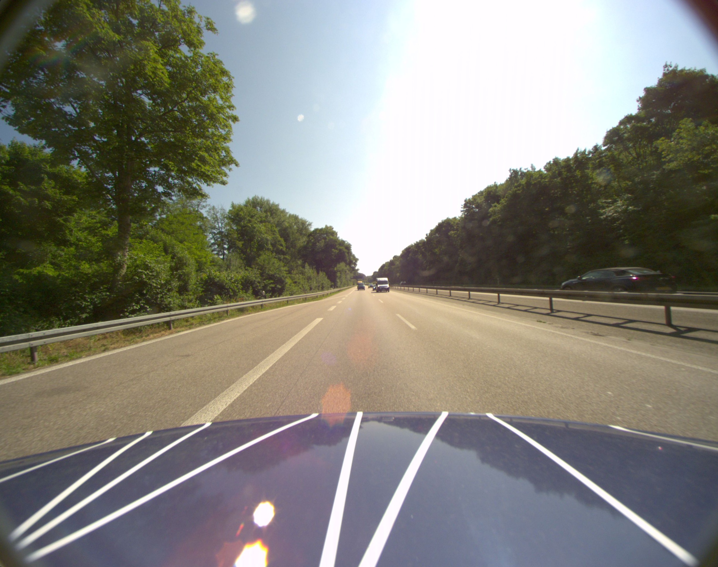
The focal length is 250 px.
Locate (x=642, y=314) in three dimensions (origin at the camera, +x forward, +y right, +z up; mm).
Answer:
(8347, 9336, -948)

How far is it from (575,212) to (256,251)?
211 ft

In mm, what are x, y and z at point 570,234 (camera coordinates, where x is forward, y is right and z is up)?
(30036, 25062, 6161)

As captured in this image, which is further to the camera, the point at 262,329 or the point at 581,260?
the point at 581,260

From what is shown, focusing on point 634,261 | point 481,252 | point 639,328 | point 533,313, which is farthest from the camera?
point 481,252

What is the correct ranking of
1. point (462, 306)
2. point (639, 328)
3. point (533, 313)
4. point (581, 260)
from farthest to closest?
1. point (581, 260)
2. point (462, 306)
3. point (533, 313)
4. point (639, 328)

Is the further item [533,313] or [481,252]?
[481,252]

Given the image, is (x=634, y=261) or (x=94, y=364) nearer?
(x=94, y=364)

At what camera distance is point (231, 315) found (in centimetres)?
1455

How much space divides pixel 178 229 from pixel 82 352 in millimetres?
30805

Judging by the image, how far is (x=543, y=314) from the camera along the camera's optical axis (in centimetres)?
1048

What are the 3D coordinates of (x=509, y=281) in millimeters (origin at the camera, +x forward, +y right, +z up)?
(39181, 23194, 686)

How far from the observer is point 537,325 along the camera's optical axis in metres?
8.92

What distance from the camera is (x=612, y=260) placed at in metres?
23.0

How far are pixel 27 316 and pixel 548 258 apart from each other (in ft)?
133

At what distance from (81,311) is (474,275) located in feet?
179

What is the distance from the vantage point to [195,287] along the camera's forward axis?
1375 cm

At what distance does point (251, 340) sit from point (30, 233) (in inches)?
712

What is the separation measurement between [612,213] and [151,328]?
35146mm

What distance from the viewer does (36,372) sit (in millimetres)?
5434

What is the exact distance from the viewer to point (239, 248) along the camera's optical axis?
2020 inches

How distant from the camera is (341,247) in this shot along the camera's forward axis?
60125 mm

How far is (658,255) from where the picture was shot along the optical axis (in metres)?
19.4
